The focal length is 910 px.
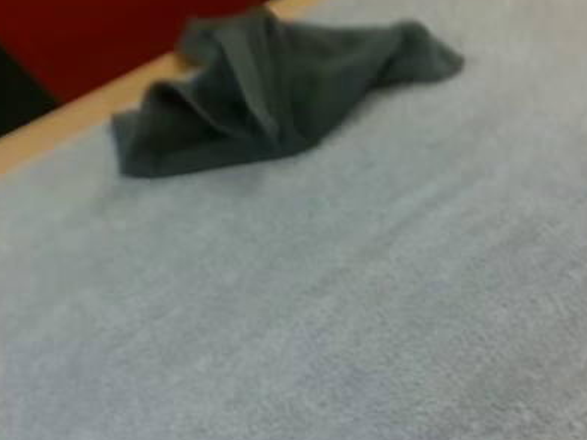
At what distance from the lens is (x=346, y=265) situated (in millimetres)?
543

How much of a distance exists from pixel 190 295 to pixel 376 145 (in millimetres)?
170

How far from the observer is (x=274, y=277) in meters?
0.542

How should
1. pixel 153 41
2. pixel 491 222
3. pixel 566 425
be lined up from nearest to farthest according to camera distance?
1. pixel 566 425
2. pixel 491 222
3. pixel 153 41

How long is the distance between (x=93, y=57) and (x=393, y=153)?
0.468 meters

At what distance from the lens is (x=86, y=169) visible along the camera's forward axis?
0.633 meters

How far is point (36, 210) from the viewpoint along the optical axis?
0.609 metres

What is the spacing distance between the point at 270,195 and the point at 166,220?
6.8 cm

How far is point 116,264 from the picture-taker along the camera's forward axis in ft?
1.854

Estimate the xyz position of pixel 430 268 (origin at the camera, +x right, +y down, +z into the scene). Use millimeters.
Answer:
(81, 28, 533)

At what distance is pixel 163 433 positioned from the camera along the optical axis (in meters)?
0.471

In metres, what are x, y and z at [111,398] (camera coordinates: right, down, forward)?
(-0.098, 0.097, 0.490)

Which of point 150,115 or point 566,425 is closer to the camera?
point 566,425

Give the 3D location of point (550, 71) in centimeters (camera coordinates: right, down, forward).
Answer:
(18.3, -10.6, 65.7)

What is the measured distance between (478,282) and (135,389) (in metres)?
0.202

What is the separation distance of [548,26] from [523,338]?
0.302 m

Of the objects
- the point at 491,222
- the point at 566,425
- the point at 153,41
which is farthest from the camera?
the point at 153,41

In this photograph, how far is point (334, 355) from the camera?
19.49 inches

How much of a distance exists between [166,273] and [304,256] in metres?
0.084

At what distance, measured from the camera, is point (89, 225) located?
59.3cm

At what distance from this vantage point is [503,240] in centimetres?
54.3

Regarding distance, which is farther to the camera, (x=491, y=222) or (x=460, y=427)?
(x=491, y=222)
